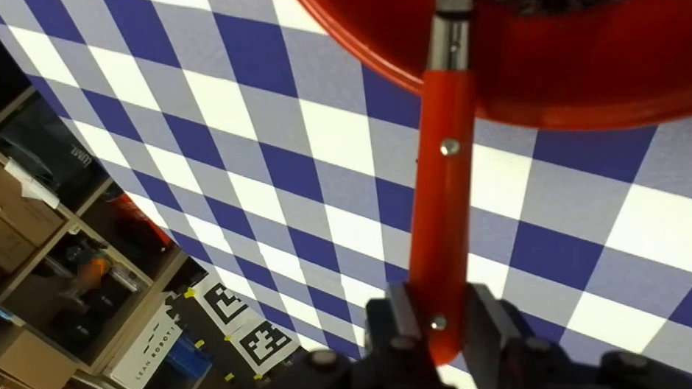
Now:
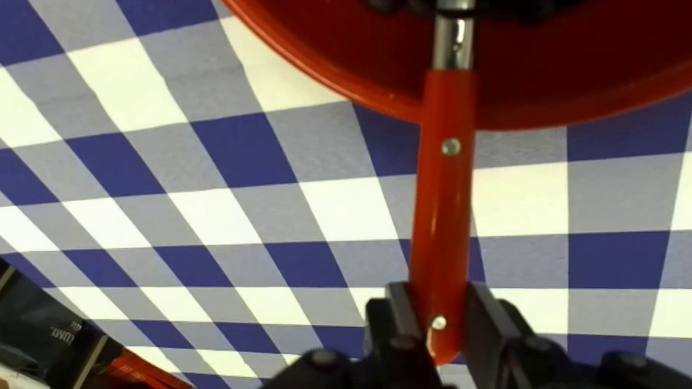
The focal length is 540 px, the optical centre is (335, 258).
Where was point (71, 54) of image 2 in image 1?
out of view
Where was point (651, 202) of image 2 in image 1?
[595, 217]
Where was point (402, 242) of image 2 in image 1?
[378, 181]
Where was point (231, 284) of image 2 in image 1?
[224, 167]
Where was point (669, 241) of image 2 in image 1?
[601, 254]
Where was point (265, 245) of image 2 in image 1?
[259, 144]
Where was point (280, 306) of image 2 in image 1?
[263, 201]
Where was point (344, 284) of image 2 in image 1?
[321, 199]
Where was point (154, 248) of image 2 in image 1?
[163, 114]
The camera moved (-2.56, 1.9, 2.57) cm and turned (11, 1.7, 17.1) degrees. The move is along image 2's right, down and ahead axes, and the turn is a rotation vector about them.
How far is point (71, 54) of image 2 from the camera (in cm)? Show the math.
In image 1: out of view, so can't triangulate
Estimated depth: about 24.1 cm
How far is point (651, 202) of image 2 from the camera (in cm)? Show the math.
In image 1: (595, 217)
Lens distortion: small
Without the rotation = (595, 217) rotated by (-11, -1.7, -17.1) degrees = (566, 248)
Parallax in x = 566 - 651 = -85 px
Pixels from centre = 566 - 335 = 231 px
Depth = (focal length * move right - pixels from centre * move ahead) / parallax = (540 * (-2.56) - 231 * 2.57) / (-85) = (-1382.4 - 593.67) / (-85) = -1976.07 / (-85) = 23.2 cm
